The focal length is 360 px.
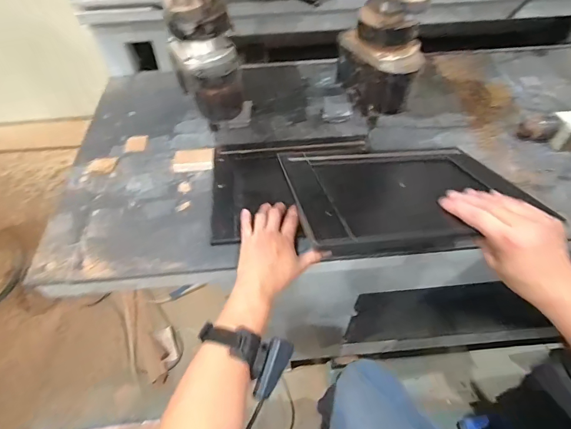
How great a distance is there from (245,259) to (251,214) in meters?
0.08

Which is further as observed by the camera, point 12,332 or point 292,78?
point 12,332

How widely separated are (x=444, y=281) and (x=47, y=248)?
701 mm

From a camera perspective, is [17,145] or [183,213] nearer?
[183,213]

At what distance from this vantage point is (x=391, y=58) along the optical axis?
0.49 meters

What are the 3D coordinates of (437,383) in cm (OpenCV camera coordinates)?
(45.9, 51.1, 108.3)

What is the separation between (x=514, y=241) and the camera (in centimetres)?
34.6

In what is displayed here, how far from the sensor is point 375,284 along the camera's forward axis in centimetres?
73.1

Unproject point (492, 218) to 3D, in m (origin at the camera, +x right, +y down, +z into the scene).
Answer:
(0.209, 0.004, 0.361)

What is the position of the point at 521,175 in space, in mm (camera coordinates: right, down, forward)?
(412, -67, 623)

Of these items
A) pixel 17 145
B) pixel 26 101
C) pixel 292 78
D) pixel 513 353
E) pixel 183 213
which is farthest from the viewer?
pixel 26 101

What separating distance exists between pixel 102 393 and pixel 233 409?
1.00 metres

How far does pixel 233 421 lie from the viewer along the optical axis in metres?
0.36

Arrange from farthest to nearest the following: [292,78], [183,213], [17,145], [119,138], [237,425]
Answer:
[17,145], [292,78], [119,138], [183,213], [237,425]

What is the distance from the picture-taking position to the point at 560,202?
0.57m

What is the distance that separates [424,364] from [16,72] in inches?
88.42

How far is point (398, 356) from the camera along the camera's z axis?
1.09 meters

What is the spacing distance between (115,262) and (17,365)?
3.216 ft

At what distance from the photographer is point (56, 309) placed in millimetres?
1318

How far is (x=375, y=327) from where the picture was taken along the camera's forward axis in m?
1.09

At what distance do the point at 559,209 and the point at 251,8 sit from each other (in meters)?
0.68

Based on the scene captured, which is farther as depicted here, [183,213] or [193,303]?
[193,303]

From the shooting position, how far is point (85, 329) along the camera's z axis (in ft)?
4.01
